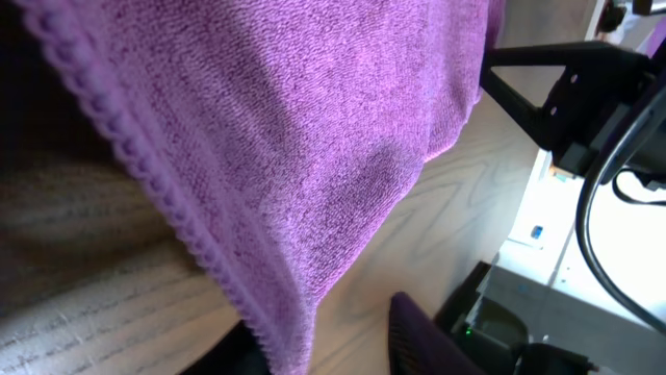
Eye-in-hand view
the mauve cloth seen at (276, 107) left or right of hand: left
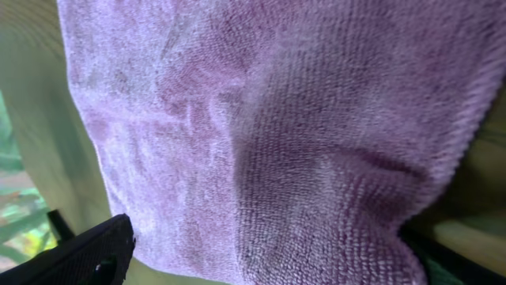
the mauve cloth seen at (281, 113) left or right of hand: right
